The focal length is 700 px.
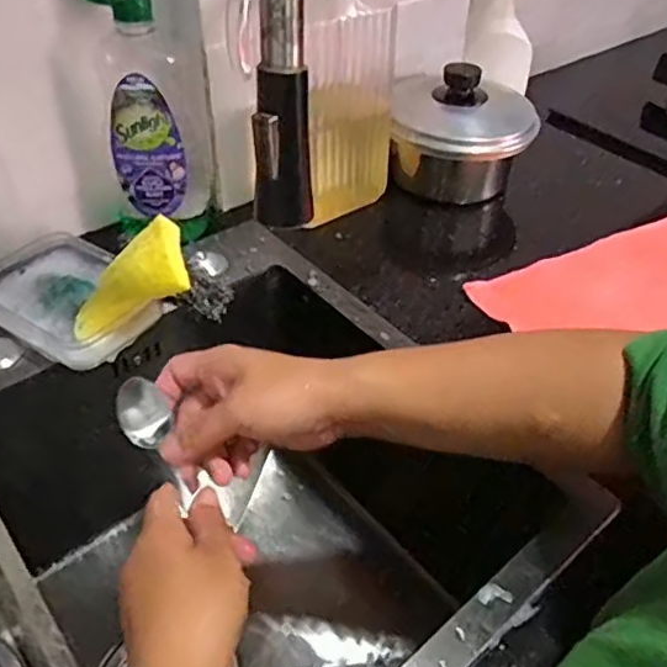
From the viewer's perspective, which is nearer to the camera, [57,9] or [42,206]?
[57,9]

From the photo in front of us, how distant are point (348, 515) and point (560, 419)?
0.334m

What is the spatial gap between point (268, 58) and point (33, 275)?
1.099 feet

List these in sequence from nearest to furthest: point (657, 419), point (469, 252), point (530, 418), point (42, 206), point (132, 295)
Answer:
point (657, 419)
point (530, 418)
point (132, 295)
point (42, 206)
point (469, 252)

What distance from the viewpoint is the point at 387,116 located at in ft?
2.168

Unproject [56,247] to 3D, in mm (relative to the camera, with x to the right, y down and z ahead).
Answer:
(-237, -75, 612)

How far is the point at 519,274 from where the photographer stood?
24.85 inches

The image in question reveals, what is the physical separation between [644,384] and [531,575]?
0.446 feet

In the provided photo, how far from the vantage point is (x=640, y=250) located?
2.168 ft

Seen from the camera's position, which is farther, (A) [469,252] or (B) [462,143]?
(A) [469,252]

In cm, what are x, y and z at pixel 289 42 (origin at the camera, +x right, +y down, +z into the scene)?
(-2.3, -15.3, 35.6)

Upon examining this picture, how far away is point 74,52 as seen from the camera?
0.564 meters

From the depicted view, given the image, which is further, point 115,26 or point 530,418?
point 115,26

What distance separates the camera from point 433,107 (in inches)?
27.26

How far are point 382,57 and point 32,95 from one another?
0.297 m

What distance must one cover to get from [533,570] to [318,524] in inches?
12.19

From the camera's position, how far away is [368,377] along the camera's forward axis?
42.3 centimetres

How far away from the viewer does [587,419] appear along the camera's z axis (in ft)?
1.304

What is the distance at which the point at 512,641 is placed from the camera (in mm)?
399

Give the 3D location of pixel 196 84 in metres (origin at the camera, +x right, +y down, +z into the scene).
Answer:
(-0.122, -0.223, 0.615)

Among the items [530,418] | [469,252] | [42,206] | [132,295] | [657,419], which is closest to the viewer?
[657,419]

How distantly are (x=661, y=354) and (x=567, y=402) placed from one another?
0.192ft

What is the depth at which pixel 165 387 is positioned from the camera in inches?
17.54
